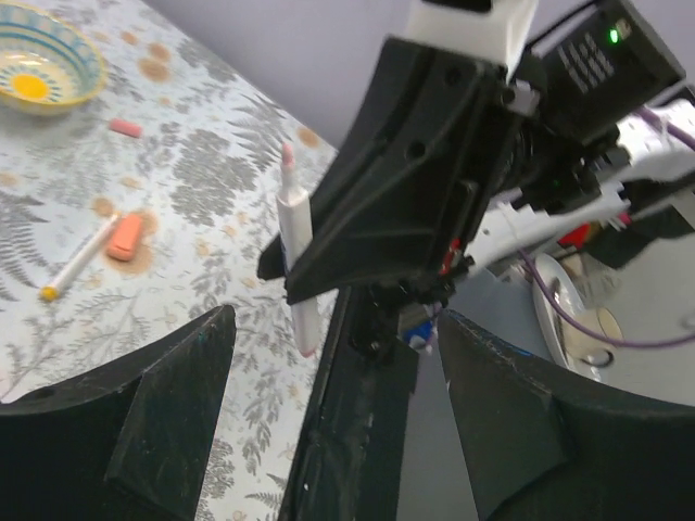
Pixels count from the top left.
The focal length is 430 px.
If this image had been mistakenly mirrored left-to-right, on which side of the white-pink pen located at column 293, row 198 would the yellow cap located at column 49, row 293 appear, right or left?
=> Right.
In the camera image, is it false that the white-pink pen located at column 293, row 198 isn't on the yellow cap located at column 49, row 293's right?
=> Yes.
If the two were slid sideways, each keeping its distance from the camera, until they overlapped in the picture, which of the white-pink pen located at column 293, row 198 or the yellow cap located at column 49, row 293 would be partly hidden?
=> The yellow cap.
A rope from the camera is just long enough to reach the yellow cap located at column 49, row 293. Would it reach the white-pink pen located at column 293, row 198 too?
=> Yes.
